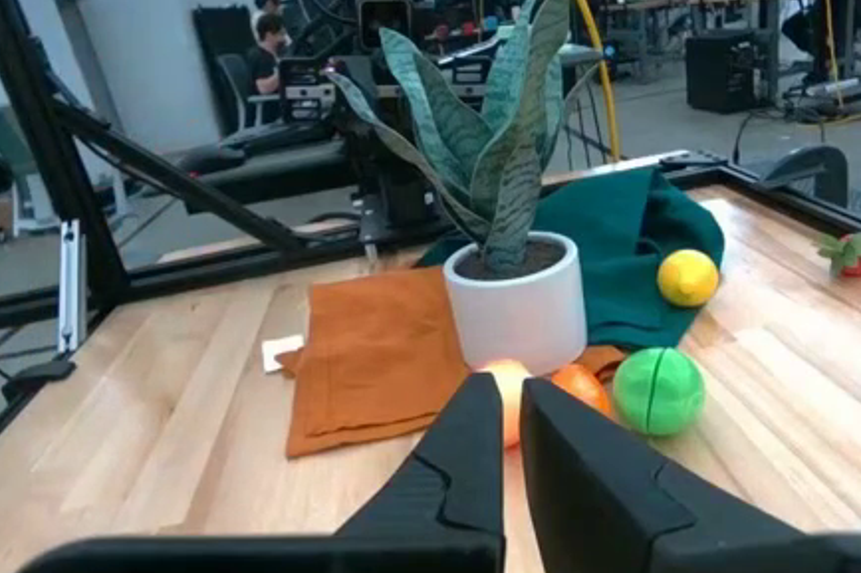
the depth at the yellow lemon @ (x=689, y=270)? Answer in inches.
about 19.1 in

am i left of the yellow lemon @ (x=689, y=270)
yes

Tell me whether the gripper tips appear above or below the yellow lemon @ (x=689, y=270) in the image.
below

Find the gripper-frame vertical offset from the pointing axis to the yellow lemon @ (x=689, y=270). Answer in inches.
3.9 in down

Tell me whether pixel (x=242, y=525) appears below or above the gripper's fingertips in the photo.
below

